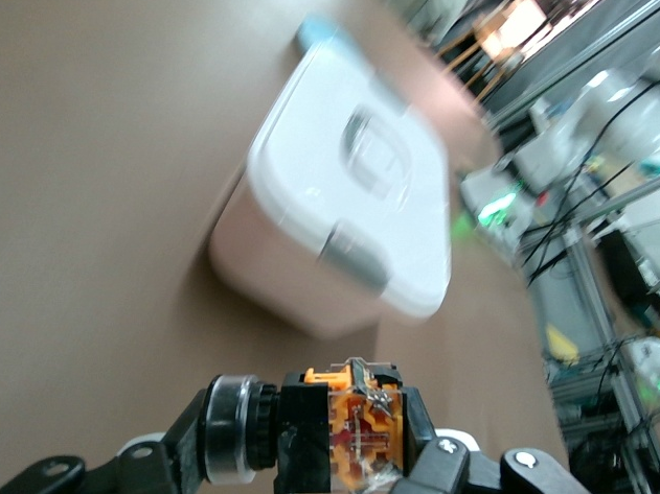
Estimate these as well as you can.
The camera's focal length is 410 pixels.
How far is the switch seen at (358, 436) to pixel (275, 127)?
28.4 cm

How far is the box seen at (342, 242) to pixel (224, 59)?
44.6 cm

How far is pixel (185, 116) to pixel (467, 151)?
94.8 cm

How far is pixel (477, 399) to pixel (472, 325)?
14.7 cm

